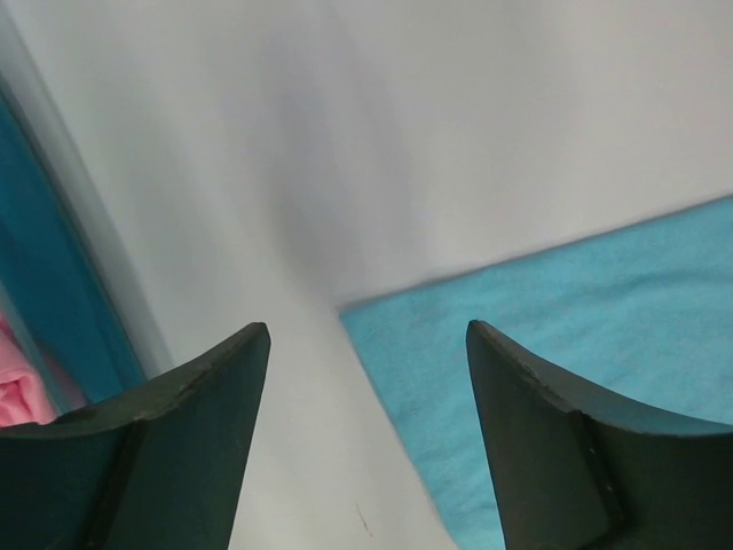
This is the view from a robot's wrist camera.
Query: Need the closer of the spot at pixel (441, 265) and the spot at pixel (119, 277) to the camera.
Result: the spot at pixel (441, 265)
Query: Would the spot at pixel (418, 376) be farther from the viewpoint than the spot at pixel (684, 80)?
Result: yes
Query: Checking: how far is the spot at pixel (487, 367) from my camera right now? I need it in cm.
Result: 12.5 centimeters
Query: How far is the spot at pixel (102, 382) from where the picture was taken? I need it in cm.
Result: 24.0 centimeters
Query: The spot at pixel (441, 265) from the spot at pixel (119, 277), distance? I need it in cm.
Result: 19.1 centimeters
